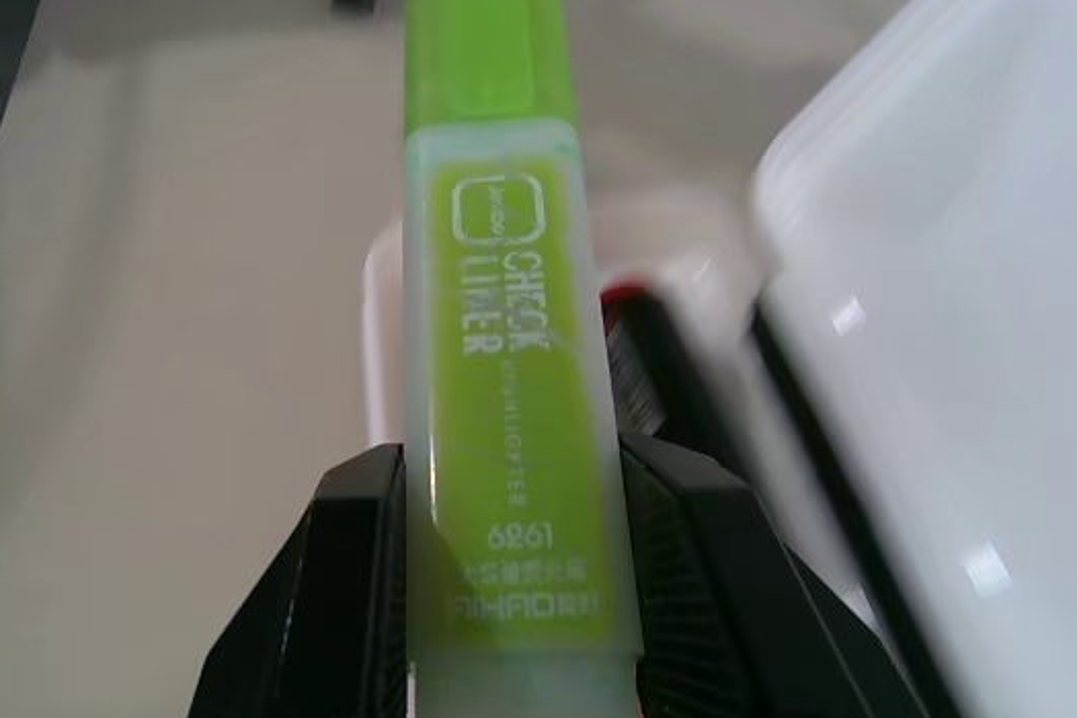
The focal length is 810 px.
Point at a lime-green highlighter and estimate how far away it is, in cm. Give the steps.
Position in the image: (507, 341)
Edge pixels: (407, 346), (604, 341)
Size in the image = √((604 - 407)² + (346 - 341)²) = 197 px
True size ≈ 2.4 cm
Depth = focal length × true size / size in the image = 810 × 2.4 / 197 = 9.9 cm
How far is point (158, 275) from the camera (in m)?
0.234
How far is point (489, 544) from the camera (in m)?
0.085
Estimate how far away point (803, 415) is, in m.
0.176
